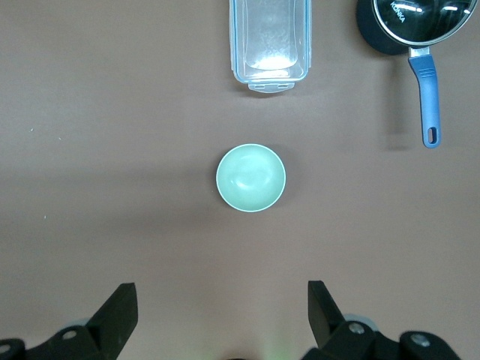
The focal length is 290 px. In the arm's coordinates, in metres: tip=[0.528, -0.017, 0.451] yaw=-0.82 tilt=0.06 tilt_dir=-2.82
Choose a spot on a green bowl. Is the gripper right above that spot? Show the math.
Green bowl: pixel (250, 172)
Where the gripper would land: (240, 172)
Offset right in the image ≈ 0.022 m
Offset up in the image ≈ 0.001 m
Image right, in the arm's axes = (cos(yaw), sin(yaw)) = (cos(-0.82), sin(-0.82)) = (0.682, -0.731)
Image up, in the arm's axes = (-sin(yaw), cos(yaw)) = (0.731, 0.682)
Move = offset right × image right + offset up × image up = 0.022 × (0.682, -0.731) + 0.001 × (0.731, 0.682) = (0.016, -0.015) m
New position = tip + move = (0.528, -0.017) + (0.016, -0.015) = (0.544, -0.032) m
Distance to move = √(0.016² + (-0.015)²) = 0.022 m
Lined up (within 0.02 m)? 0.022 ≥ 0.02, so no
